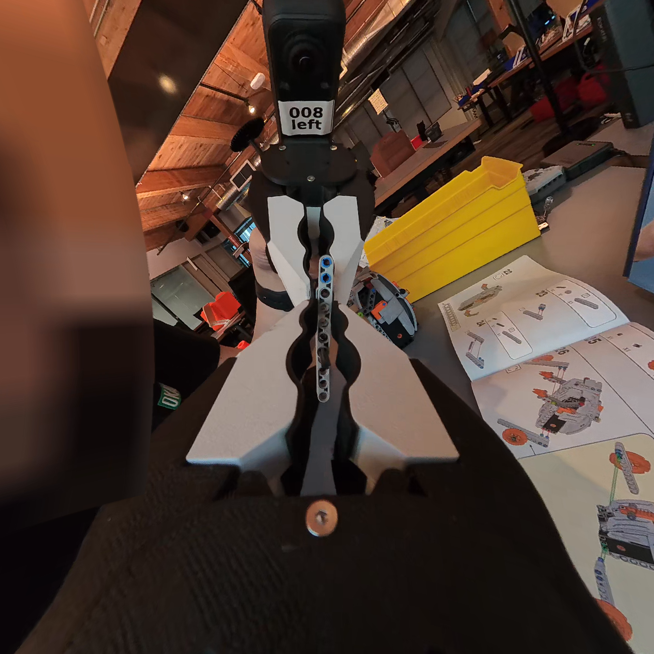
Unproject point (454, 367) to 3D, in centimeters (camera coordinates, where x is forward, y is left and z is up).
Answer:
(30.3, -14.0, -4.5)

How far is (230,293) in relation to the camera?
134.35 inches

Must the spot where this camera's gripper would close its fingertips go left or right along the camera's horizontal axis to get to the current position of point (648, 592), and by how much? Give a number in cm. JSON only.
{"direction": "right", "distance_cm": 14.4}

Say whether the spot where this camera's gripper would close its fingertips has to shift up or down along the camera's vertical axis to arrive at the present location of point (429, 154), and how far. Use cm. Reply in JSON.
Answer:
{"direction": "up", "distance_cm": 98.1}

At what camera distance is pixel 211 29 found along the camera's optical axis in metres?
2.21

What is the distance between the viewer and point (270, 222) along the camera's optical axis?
18.2 centimetres

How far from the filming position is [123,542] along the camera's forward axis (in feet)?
0.17

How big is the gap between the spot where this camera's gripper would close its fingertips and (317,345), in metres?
0.02

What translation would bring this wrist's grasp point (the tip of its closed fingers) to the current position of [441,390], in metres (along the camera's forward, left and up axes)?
(-0.071, -0.036, -0.032)

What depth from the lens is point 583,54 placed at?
2225 mm

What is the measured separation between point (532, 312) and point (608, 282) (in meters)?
0.07

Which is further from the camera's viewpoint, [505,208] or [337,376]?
[337,376]

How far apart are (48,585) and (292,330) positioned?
299 mm

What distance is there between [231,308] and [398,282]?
10.123 feet

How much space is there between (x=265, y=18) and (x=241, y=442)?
0.21m

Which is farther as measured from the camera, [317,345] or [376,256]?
[376,256]

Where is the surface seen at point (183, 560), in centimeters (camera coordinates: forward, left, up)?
(4.5, 2.4, -3.8)

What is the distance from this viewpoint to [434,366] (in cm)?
32.4

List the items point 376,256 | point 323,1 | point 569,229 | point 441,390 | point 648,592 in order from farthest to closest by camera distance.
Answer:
point 376,256 → point 569,229 → point 323,1 → point 648,592 → point 441,390

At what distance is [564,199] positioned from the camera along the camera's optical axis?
16.30 inches

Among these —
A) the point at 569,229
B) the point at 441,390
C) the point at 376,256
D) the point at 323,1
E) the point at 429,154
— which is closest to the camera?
the point at 441,390

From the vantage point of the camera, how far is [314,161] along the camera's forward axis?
0.21m

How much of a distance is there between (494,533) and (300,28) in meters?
0.22

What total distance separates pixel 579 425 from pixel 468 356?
104mm

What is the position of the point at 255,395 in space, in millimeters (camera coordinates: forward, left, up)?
(80, 21, -20)

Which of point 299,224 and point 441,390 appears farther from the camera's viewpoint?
point 299,224

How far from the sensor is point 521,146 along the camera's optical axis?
10.685ft
